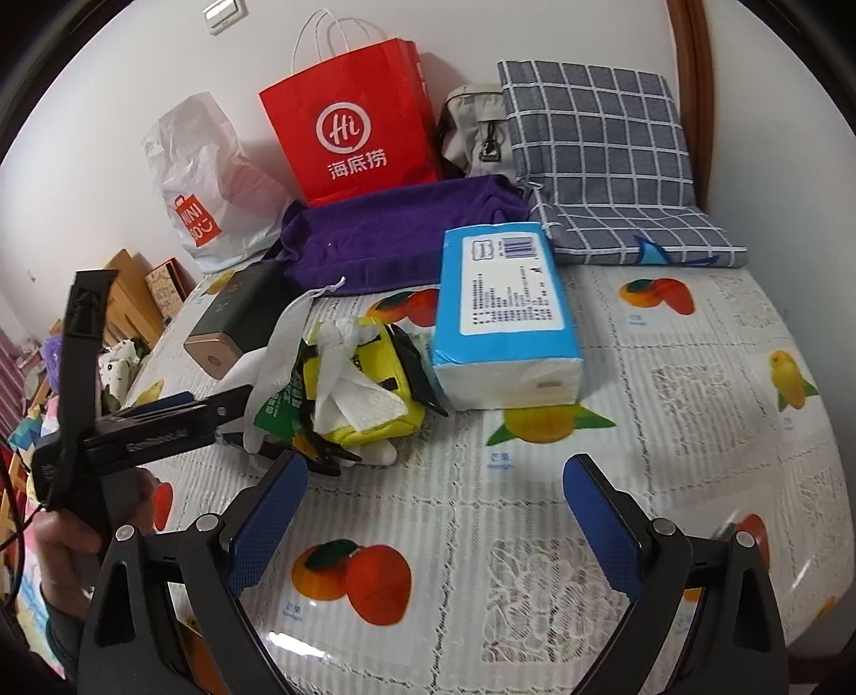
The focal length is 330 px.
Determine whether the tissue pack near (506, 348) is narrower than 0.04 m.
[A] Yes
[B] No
[B] No
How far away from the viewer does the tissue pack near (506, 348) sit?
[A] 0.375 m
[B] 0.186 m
[B] 0.186 m
